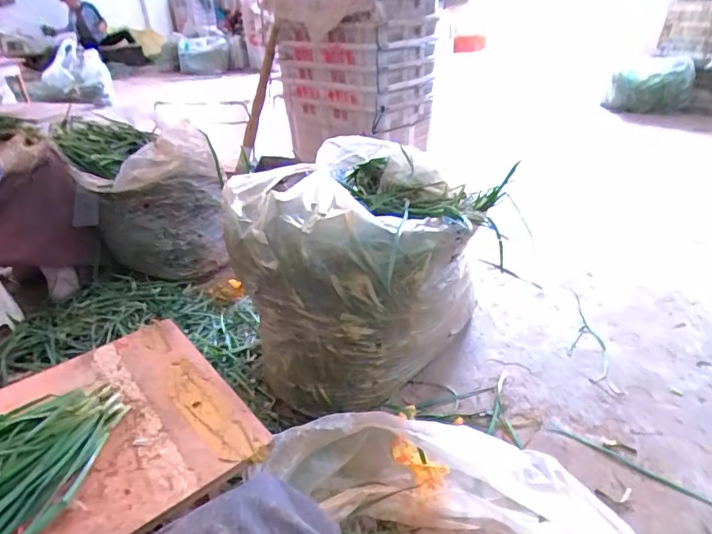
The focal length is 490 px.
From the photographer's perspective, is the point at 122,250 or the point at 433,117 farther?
the point at 433,117

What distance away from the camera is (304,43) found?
1.865 m

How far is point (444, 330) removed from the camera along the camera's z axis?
998mm

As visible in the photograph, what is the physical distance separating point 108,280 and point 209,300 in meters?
0.306

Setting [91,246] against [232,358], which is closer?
[232,358]

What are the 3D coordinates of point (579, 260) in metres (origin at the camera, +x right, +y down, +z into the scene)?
(0.579, -0.018, 1.270)

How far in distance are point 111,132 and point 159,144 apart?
251mm

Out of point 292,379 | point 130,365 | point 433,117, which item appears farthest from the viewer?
point 433,117

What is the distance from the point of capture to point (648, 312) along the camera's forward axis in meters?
1.166

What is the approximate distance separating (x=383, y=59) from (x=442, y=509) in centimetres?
138.4

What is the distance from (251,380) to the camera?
104.3cm

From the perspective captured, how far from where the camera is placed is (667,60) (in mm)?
2263

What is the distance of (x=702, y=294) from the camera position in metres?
1.197

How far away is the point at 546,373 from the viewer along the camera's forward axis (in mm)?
1038

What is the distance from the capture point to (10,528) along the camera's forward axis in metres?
0.507

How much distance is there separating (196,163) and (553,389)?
3.352 feet

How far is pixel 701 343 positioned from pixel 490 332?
44.5 cm

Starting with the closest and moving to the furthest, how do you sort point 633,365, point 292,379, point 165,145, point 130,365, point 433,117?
point 130,365
point 292,379
point 633,365
point 165,145
point 433,117

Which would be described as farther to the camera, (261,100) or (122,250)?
(261,100)

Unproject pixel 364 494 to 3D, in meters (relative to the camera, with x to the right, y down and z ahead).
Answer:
(0.013, 0.332, 0.714)

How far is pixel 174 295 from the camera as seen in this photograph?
131.1 cm

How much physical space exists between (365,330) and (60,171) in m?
0.985

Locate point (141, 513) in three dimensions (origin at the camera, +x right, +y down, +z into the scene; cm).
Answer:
(-23.0, 26.5, 52.5)
